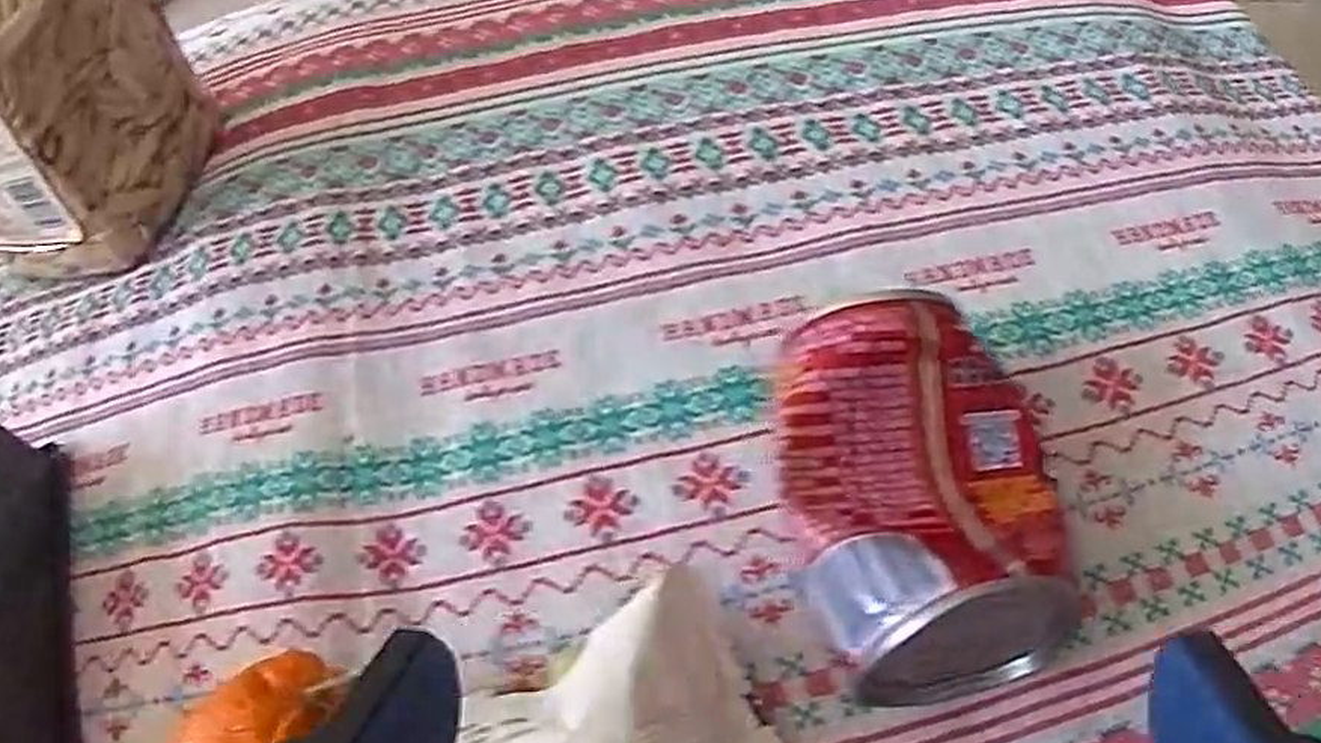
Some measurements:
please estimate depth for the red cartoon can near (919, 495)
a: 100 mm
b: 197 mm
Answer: b
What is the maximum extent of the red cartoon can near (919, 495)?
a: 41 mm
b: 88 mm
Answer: b
